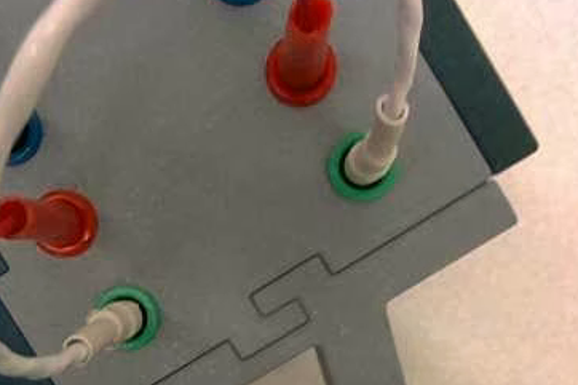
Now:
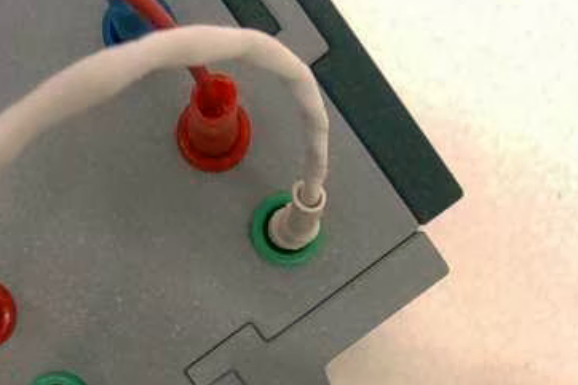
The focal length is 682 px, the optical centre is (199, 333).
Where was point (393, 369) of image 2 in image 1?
[550, 144]
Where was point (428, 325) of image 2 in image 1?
out of view
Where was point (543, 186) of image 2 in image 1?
out of view
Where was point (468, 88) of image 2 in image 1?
out of view
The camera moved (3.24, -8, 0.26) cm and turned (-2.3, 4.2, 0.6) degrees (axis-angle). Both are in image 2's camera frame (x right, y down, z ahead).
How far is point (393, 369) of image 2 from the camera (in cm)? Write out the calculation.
In image 1: (550, 144)
Lens distortion: small
Corrected for the turn = (550, 144) rotated by (2.3, -4.2, -0.6) degrees = (491, 118)
Shift in y = 118 - 369 = -251 px
Pixels from centre = 118 - 333 = -215 px
Depth = (focal length · move down - pixels from centre · move ahead) / shift = (682 · (-8) - (-215) · 0.26) / (-251) = (-5456 - (-55.9)) / (-251) = -5400.1 / (-251) = 21.5 cm
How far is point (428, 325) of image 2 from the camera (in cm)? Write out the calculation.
In image 1: out of view, so can't triangulate
Estimated depth ≈ 21.0 cm
